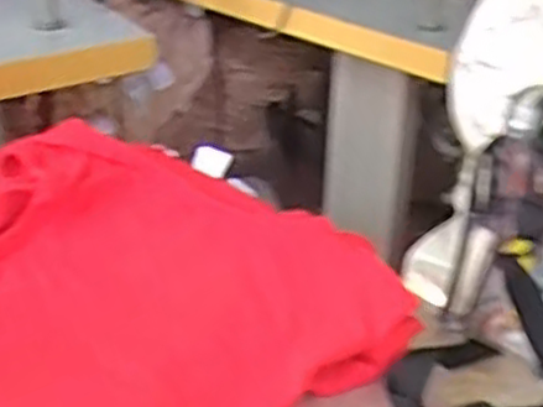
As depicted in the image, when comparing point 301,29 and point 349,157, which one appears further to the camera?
point 349,157

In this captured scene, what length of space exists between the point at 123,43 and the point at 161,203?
0.234 meters

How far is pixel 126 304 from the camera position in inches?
25.21

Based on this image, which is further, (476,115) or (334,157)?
(334,157)

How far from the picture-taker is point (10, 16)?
96.6 centimetres

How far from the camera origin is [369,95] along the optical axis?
1.141 meters

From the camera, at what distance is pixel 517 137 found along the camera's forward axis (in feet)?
2.003

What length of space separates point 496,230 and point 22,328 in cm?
33.9

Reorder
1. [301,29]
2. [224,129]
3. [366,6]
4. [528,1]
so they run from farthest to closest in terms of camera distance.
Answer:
[224,129] → [366,6] → [301,29] → [528,1]

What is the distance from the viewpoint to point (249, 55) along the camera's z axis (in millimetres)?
1432

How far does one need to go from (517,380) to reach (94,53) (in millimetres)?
507

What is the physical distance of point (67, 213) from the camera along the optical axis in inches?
28.73

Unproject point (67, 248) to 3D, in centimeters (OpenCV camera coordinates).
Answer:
(-15.7, 3.4, 69.8)

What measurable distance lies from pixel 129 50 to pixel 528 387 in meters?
0.511

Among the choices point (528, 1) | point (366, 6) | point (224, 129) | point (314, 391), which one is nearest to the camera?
point (314, 391)

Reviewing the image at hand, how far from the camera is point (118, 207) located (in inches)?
28.86

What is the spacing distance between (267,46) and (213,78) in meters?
0.108

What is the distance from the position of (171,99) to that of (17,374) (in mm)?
789

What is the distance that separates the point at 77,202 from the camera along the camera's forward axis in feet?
2.415

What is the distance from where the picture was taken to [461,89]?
0.722m

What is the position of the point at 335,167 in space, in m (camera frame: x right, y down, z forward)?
(0.091, -0.051, 1.269)

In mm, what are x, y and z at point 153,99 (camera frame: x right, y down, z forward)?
(-170, -151, 1304)

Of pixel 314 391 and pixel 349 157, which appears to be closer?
pixel 314 391
